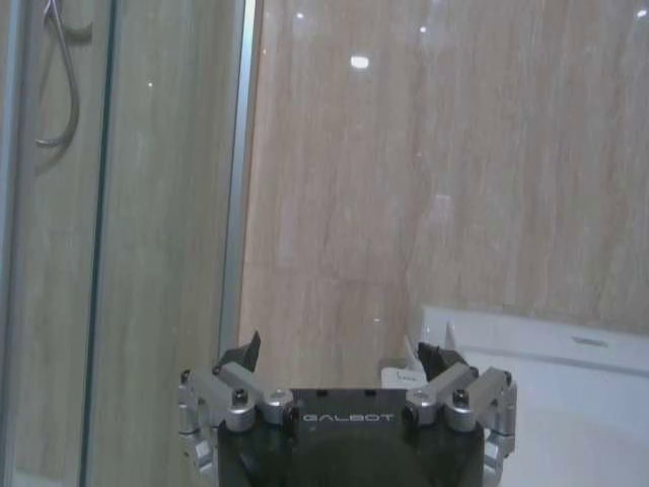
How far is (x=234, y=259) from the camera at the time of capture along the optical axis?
74.2cm

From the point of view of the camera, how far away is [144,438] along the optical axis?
603 millimetres

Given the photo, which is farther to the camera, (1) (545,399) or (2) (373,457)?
(1) (545,399)

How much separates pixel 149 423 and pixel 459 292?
64.2 centimetres

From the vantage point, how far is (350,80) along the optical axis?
29.48 inches

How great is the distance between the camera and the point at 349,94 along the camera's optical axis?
747 millimetres

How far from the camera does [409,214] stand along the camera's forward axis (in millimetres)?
719

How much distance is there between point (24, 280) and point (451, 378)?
376 mm

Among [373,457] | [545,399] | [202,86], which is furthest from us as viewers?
[202,86]

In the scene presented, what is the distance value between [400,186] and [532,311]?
349 millimetres

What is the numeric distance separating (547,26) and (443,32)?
22.1 centimetres

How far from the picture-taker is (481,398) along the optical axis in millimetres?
131

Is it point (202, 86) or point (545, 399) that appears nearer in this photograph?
point (545, 399)

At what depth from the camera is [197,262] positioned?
67.8 cm

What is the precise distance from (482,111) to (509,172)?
117mm

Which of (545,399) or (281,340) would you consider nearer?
(545,399)

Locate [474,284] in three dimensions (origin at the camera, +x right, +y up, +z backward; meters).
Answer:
(0.313, -0.059, -0.707)

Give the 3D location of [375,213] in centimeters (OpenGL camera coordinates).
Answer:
(10.5, 5.6, -72.5)

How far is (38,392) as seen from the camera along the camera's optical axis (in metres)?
0.758

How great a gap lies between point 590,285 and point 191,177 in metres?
0.837

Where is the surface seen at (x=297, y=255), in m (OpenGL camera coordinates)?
(-0.066, -0.012, -0.734)

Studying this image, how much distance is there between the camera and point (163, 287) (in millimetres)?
614

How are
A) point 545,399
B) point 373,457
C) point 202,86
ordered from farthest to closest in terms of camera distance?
point 202,86 > point 545,399 > point 373,457
